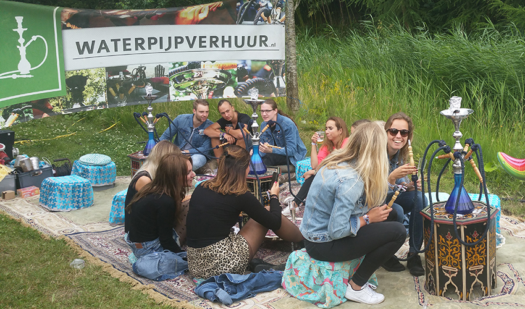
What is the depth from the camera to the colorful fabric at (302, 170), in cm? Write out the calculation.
Opposite edges: (302, 159), (302, 184)
Actual size parallel to the image plane ≈ 28.2 cm
Size in pixels = 184 - 159 = 25 px
Focal length ≈ 520 px
Depth = focal length · actual size / size in pixels = 520 · 28.2 / 25 = 586.6 cm
